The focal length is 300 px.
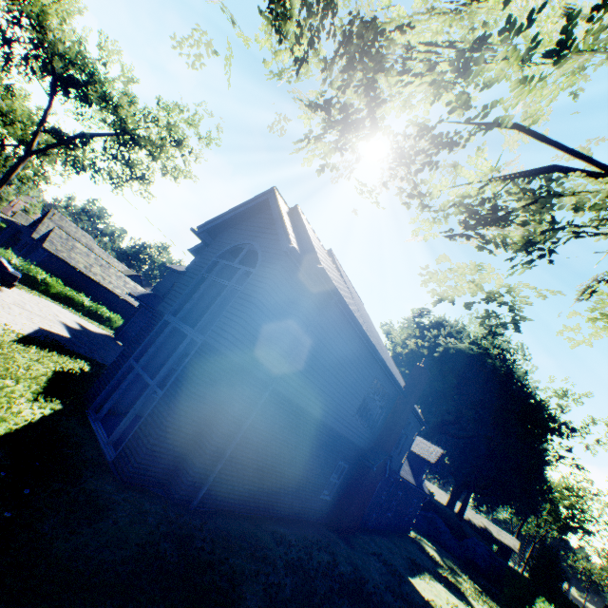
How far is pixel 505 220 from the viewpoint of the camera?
2137 mm

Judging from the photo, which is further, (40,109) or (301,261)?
(40,109)

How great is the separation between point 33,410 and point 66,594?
17.3 feet

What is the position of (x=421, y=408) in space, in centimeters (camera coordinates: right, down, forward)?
(2027, 1798, 5253)

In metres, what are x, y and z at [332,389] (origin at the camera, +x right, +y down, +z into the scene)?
(1.06, 3.13, 11.07)

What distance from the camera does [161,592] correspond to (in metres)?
4.98

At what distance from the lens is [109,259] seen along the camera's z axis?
176 ft

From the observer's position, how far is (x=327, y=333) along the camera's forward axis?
9.96 meters

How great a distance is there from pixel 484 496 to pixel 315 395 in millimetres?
67725

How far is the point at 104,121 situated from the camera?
2828 cm

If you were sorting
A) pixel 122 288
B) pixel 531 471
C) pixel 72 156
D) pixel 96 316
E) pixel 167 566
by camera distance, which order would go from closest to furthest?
1. pixel 167 566
2. pixel 72 156
3. pixel 96 316
4. pixel 122 288
5. pixel 531 471

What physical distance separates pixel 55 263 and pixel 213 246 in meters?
28.1

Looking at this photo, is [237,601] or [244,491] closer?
[237,601]

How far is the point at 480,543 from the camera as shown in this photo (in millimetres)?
32000

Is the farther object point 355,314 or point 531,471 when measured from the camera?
point 531,471

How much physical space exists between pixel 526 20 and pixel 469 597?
26.8 m

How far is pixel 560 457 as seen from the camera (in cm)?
3706

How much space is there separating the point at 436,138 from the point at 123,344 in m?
25.4

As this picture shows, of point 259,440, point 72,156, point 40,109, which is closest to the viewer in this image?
point 259,440

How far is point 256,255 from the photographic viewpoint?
1015 cm

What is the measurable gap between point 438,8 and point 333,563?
12.8 metres

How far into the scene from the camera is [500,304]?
3.01 meters

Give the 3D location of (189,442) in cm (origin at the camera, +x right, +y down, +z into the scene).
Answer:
(-294, 355, 781)
